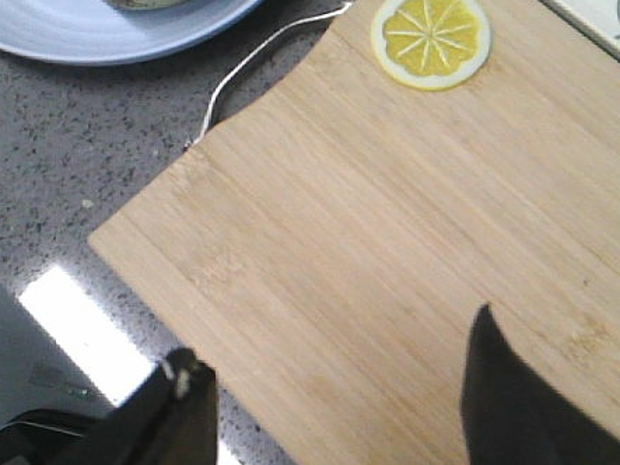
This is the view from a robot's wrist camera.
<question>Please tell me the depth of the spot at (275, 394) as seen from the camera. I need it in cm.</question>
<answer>About 29.1 centimeters from the camera.</answer>
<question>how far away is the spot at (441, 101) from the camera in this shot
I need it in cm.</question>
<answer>32.5 centimeters from the camera.</answer>
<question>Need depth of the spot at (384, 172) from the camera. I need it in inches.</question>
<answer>The depth is 12.4 inches.</answer>
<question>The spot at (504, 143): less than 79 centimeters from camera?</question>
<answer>yes</answer>
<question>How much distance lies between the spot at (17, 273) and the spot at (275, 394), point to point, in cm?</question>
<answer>Somewhere around 13.4 centimeters.</answer>
